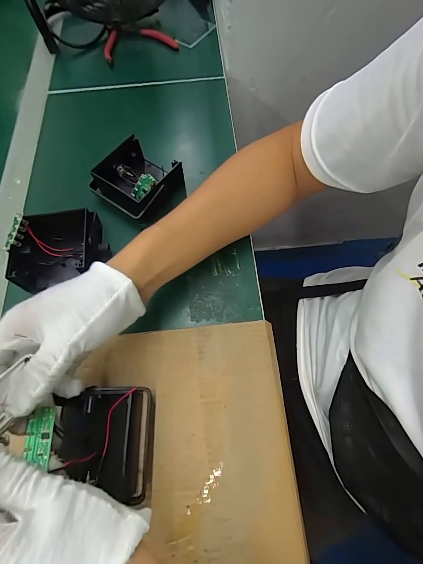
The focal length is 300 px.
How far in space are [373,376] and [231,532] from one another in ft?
0.652

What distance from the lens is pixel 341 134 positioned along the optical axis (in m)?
0.263

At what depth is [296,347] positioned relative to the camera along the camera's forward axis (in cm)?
47.7

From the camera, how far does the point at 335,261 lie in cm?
124.6

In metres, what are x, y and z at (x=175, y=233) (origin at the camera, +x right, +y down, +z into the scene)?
(-0.033, -0.045, 0.273)

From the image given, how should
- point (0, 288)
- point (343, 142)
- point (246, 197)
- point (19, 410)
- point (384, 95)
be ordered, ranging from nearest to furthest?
point (19, 410) < point (384, 95) < point (343, 142) < point (246, 197) < point (0, 288)

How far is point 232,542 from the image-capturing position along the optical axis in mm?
248

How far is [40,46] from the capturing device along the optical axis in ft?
1.708

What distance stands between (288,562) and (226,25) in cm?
66.7

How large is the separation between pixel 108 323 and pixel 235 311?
147 millimetres

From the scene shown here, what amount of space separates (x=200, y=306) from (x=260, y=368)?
92 millimetres

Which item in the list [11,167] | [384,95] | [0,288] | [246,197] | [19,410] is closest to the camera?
[19,410]

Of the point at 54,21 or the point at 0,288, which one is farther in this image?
the point at 54,21

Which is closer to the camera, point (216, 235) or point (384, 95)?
point (384, 95)

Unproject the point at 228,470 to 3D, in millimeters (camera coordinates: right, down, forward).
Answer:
(15, 171, 268)

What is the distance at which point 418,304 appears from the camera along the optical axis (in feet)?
0.786

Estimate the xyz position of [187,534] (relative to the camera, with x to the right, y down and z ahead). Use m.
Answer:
(-0.020, 0.214, 0.250)

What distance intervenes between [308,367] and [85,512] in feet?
1.156

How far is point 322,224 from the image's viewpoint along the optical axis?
3.283 feet

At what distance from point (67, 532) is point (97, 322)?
124mm

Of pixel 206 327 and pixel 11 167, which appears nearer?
pixel 206 327

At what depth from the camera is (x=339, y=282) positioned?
48.4cm

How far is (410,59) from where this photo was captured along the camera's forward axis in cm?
21.0
